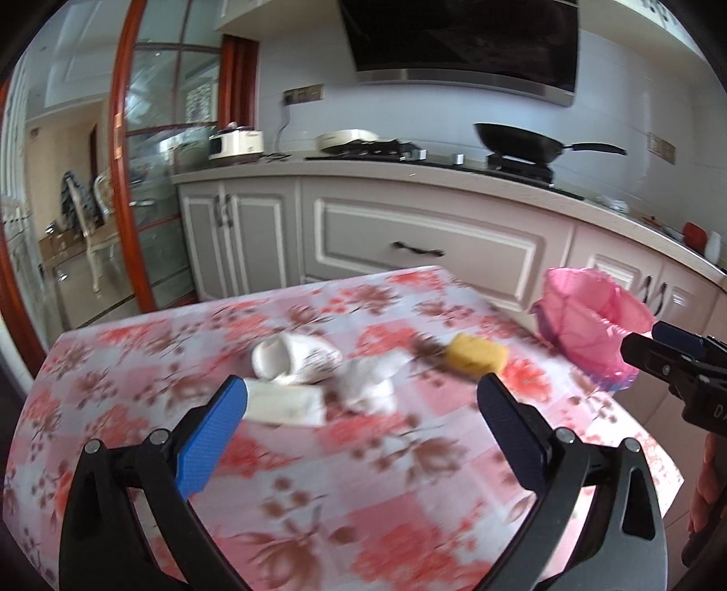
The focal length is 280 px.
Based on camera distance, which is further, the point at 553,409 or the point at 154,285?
the point at 154,285

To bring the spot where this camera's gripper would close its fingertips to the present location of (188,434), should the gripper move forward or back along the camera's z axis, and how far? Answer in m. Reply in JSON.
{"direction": "back", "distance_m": 0.062}

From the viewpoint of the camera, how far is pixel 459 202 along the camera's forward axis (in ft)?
1.926

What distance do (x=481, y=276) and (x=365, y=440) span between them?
0.542 metres

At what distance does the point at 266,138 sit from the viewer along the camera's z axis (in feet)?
4.453

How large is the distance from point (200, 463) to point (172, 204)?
1.615 metres

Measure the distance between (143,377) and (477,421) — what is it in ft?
1.260

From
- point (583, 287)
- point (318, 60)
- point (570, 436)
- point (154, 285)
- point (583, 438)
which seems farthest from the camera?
point (154, 285)

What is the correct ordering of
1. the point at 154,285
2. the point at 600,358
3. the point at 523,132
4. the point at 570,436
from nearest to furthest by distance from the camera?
1. the point at 570,436
2. the point at 600,358
3. the point at 523,132
4. the point at 154,285

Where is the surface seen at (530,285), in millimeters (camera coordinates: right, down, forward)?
(407, -33, 593)

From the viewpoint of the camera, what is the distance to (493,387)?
97 mm

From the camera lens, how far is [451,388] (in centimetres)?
28.2

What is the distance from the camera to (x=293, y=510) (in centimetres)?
16.2

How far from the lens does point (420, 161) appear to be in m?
0.652

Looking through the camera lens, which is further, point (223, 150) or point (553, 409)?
point (223, 150)

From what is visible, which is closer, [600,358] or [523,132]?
[600,358]

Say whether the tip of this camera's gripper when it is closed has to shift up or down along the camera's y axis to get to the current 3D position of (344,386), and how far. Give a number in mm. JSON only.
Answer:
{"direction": "down", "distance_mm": 43}

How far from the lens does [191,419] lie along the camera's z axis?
0.076 metres

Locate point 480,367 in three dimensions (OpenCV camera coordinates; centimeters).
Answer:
(12.7, 7.3, 27.5)

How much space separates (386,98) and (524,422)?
1320 mm

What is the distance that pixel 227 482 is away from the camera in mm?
174

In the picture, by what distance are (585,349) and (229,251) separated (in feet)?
3.808

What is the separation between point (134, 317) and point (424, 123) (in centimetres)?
120.0

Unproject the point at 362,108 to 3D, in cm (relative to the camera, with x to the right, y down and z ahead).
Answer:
(0.1, -87.7, 107.9)

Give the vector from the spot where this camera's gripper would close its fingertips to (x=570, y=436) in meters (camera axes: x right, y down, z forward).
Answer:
(0.065, 0.008, -0.070)

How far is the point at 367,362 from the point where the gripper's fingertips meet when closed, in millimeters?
110

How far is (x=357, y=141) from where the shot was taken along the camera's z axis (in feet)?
2.739
